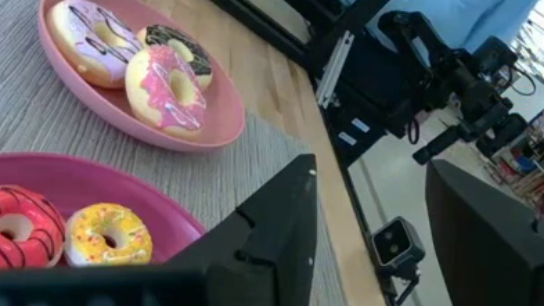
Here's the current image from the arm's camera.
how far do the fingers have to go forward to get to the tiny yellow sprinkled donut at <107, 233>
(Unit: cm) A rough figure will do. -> 11
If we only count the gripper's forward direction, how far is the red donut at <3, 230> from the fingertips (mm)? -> 79
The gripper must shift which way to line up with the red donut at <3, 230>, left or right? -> left
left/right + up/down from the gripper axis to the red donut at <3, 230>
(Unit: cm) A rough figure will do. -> left: 17; down: 8
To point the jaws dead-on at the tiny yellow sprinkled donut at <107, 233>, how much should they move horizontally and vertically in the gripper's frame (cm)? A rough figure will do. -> left: 14; down: 10
